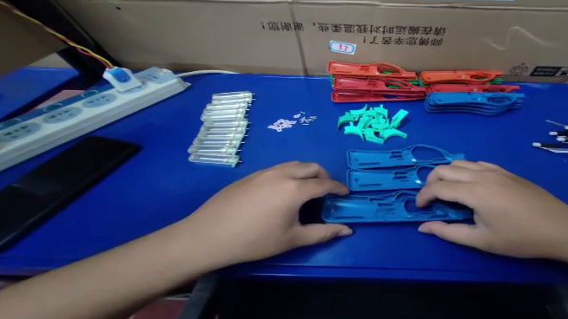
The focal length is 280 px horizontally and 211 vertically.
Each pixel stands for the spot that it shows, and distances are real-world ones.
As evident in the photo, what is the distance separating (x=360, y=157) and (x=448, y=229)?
0.479 ft

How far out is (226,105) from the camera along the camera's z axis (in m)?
0.46

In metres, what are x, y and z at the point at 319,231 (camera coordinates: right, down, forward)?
(0.033, 0.083, 0.270)

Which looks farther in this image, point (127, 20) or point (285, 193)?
point (127, 20)

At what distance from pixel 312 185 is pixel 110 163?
0.916ft

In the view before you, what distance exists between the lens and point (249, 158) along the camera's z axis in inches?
15.32

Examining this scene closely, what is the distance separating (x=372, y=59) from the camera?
421 millimetres

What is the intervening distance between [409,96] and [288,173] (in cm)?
27.1

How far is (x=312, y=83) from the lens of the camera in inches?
19.09

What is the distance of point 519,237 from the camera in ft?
0.64

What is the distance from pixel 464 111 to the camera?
0.36m

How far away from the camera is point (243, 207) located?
24.4 cm

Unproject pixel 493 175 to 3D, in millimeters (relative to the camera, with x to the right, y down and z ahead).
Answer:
(187, 24, 222)

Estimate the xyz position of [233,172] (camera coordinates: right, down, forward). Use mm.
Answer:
(-57, 18, 380)

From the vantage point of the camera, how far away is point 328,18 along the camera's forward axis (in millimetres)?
371

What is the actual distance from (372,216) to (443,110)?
237 millimetres

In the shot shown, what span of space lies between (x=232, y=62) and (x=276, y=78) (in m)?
0.09

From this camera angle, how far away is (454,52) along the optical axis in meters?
0.37

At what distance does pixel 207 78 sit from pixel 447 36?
426 mm
